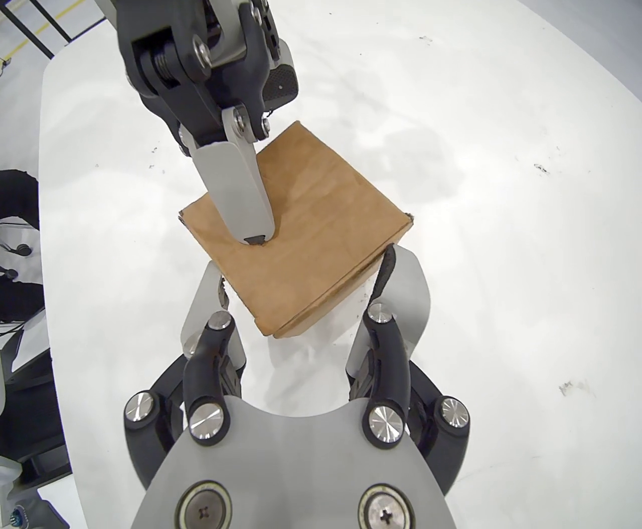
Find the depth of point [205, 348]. Approx. 8 centimetres.
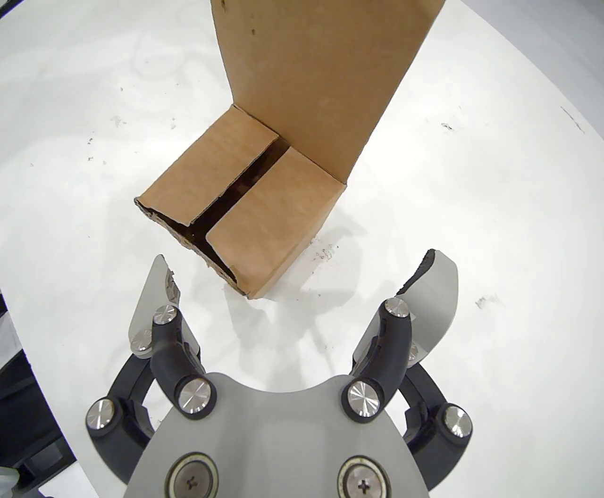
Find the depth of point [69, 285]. Approx. 20 centimetres.
